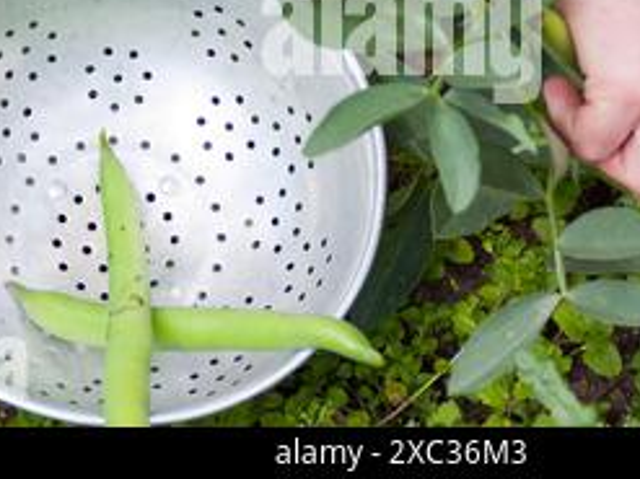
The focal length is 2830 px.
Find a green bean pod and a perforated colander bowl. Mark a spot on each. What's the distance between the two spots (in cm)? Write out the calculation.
Green bean pod: pixel (200, 327), depth ≈ 120.7 cm
Perforated colander bowl: pixel (40, 167), depth ≈ 130.4 cm
Difference in the image plane ≈ 10.4 cm
Depth difference = 130.4 - 120.7 = 9.7 cm
Straight-line distance = √(difference in the image plane² + depth difference²) = √(10.4² + 9.7²) = 14.2 cm
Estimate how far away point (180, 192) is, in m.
1.302
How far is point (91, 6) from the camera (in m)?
1.301
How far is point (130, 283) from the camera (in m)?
1.212
